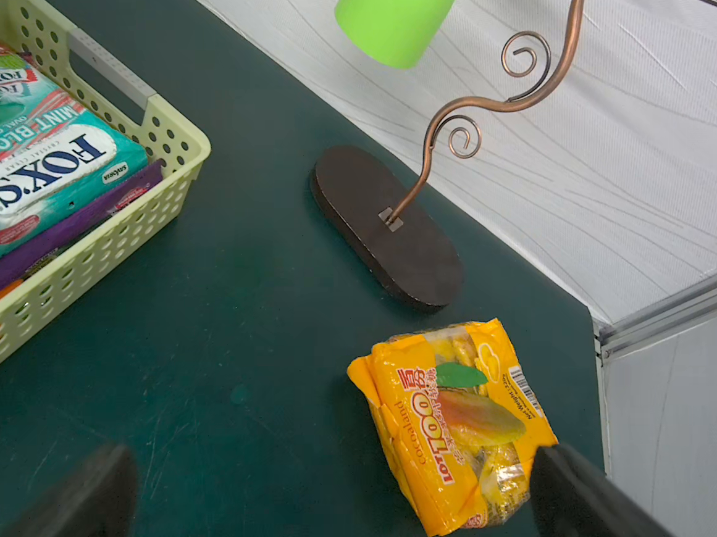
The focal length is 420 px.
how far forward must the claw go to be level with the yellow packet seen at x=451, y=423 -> Approx. 18.4 centimetres
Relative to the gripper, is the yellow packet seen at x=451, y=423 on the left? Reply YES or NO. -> NO
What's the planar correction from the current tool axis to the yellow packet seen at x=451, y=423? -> Right by 10.1 centimetres and down by 20.2 centimetres
